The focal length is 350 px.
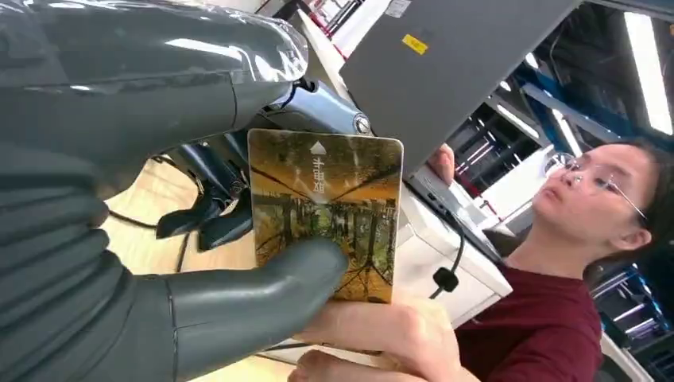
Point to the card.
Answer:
(324, 216)

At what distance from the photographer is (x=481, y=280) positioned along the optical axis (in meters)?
0.407
